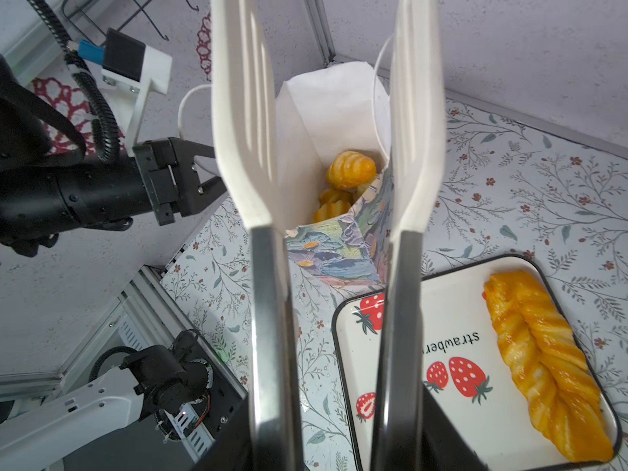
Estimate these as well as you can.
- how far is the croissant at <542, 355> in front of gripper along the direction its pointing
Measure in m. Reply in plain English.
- Close to 0.191 metres.
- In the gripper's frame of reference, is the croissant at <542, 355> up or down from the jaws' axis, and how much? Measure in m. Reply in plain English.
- You'd move 0.228 metres down.
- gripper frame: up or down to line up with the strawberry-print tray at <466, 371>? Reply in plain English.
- Move down.
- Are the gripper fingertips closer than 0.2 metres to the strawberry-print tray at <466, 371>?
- no
